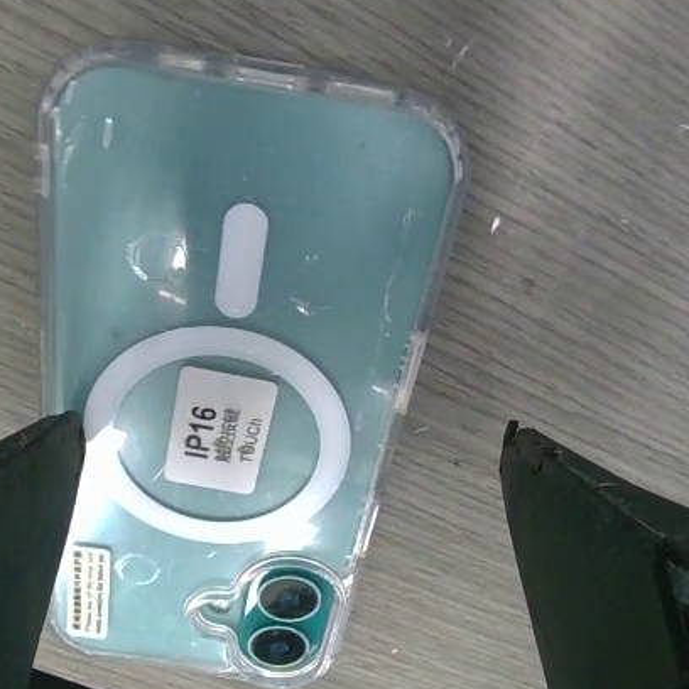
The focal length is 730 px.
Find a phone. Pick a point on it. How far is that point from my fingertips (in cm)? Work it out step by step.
Where the fingertips would meet: pixel (286, 441), depth ≈ 14.9 cm
Phone: pixel (254, 179), depth ≈ 12.8 cm
Ahead = object depth − fingertip depth = 12.8 − 14.9 = -2.1 cm
Right of the fingertips ≈ -0.5 cm
Down from the fingertips ≈ -4.8 cm
Straight-line distance = √(ahead² + right² + down²) = √((-2.1)² + (-0.5)² + (-4.8)²) = 5.3 cm
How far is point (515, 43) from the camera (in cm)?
12.6
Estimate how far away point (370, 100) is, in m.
0.12
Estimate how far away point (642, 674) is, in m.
0.09
